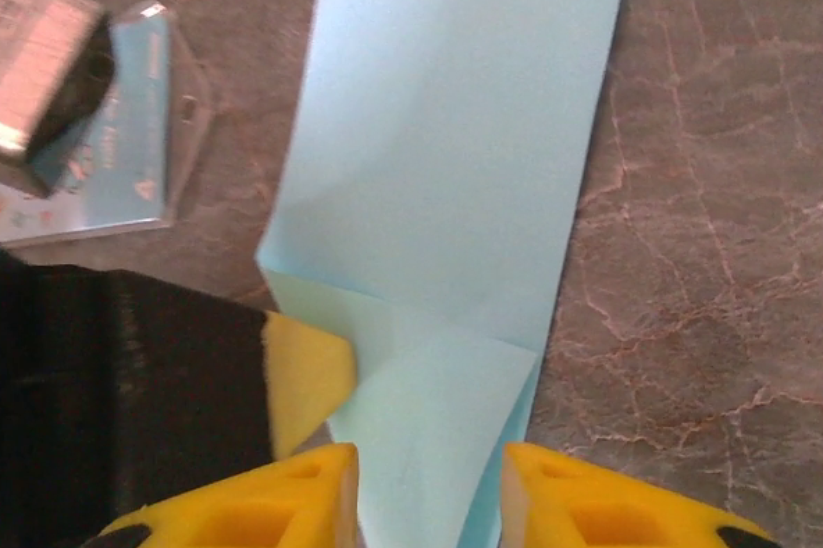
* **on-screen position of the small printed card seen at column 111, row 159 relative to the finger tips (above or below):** above
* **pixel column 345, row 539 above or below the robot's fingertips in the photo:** below
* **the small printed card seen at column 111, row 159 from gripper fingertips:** 18.8 cm
